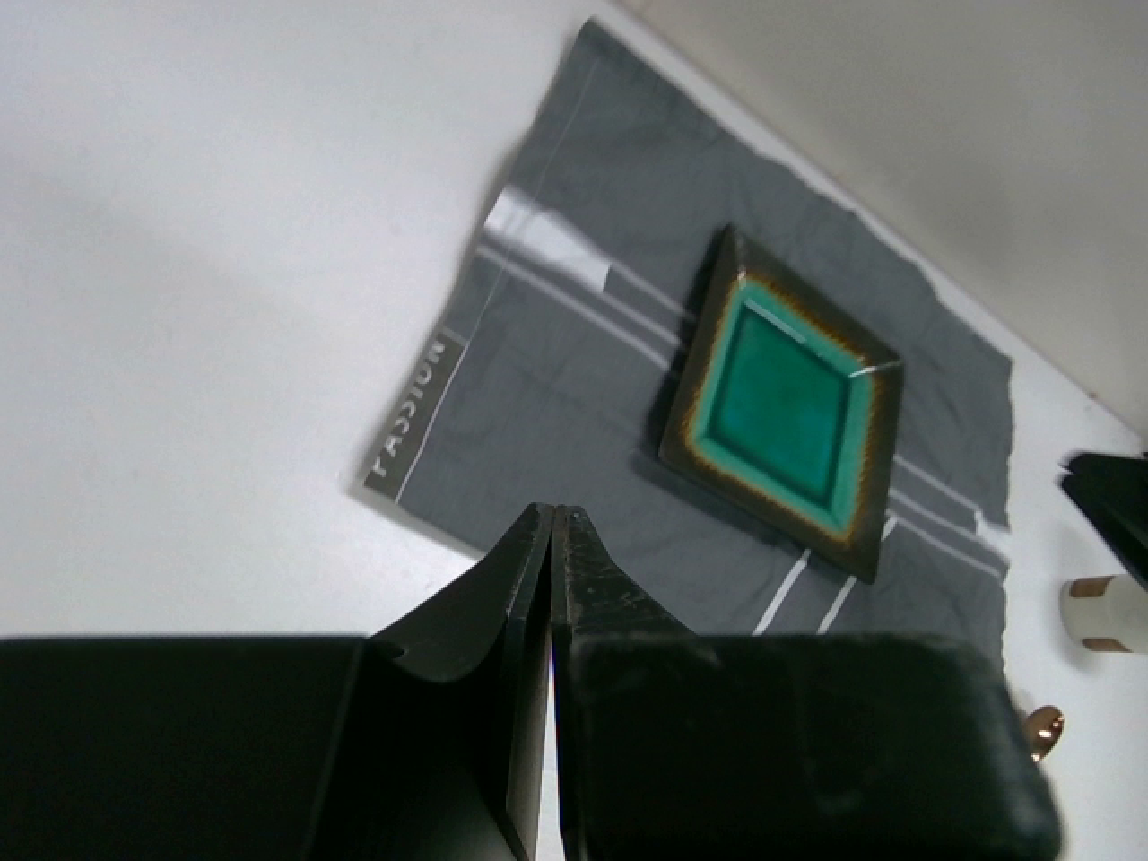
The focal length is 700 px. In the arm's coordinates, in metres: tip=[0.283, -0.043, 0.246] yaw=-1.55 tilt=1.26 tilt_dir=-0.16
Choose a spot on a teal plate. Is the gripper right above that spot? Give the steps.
Teal plate: pixel (786, 402)
Going straight down, the gripper lands at: (334, 609)
Offset right in the image ≈ 0.309 m
Offset up in the image ≈ 0.162 m
Image right, in the arm's axes = (cos(yaw), sin(yaw)) = (cos(-1.55), sin(-1.55)) = (0.021, -1.000)
Image up, in the arm's axes = (-sin(yaw), cos(yaw)) = (1.000, 0.021)
Move = offset right × image right + offset up × image up = 0.309 × (0.021, -1.000) + 0.162 × (1.000, 0.021) = (0.168, -0.306) m
Target = tip + move = (0.283, -0.043) + (0.168, -0.306) = (0.451, -0.349) m
Distance to move = √(0.168² + (-0.306)²) = 0.349 m
Lined up (within 0.02 m)? 0.349 ≥ 0.02, so no
